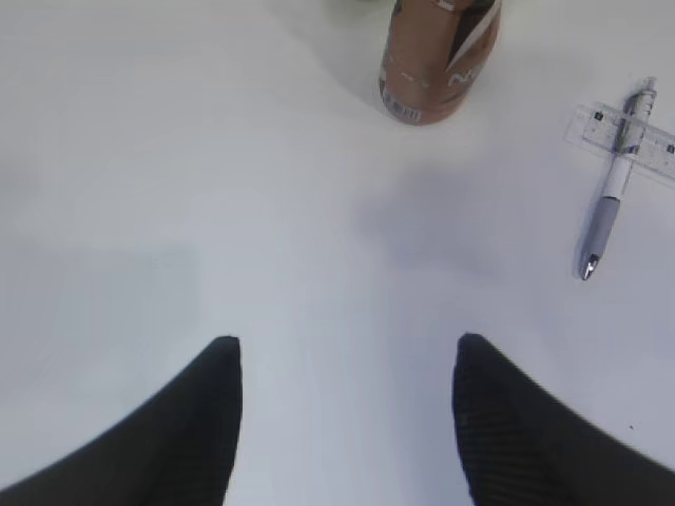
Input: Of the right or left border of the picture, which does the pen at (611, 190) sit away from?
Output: Left
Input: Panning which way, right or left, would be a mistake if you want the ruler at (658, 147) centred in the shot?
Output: Left
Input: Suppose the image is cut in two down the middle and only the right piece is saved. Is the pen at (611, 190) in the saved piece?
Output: Yes
